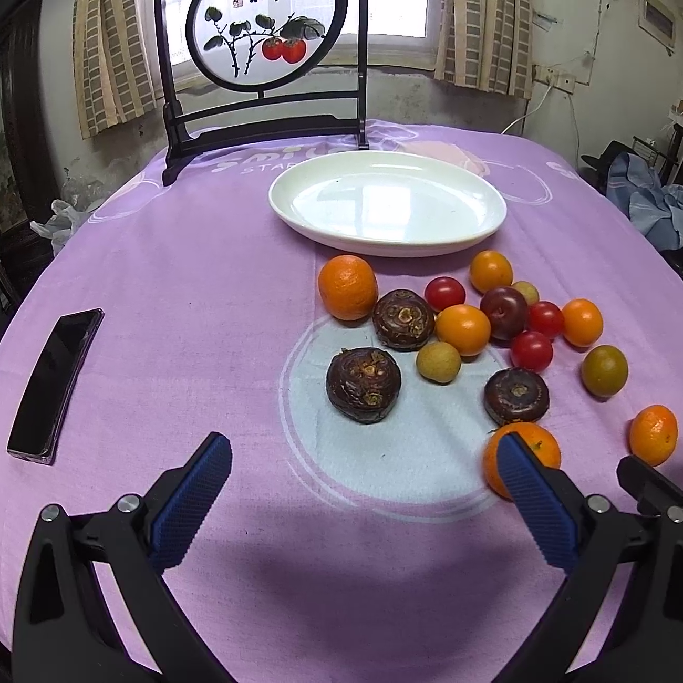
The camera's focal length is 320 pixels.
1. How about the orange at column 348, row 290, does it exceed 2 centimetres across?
yes
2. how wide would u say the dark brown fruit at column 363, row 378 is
4 centimetres
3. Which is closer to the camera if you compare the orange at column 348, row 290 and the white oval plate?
the orange
